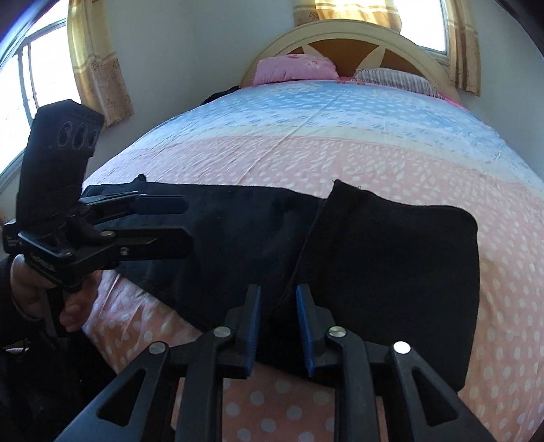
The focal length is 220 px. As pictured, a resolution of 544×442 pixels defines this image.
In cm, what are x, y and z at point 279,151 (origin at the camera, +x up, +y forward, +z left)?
(11.7, 34.9, -1.3)

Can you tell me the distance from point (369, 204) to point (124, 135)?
5.902 ft

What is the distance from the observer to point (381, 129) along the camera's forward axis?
39.5 centimetres

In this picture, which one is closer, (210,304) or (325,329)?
(325,329)

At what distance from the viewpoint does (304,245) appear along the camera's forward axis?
142 millimetres

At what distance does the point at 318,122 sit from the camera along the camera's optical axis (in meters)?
0.46

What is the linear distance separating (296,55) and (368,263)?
5.336 ft

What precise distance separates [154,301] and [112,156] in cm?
163.7

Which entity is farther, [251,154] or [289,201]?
[251,154]

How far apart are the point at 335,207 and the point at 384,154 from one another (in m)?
0.21

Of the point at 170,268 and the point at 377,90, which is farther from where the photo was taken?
the point at 377,90

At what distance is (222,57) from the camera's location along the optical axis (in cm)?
166.8

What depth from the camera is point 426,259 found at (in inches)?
4.62

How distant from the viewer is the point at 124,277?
0.19m

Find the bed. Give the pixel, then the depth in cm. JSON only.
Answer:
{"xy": [344, 152], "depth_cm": 31.5}

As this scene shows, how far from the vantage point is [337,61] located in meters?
1.32

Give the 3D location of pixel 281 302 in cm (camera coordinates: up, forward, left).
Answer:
(-5.0, 12.4, -0.6)

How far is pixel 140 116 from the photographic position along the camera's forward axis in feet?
4.50
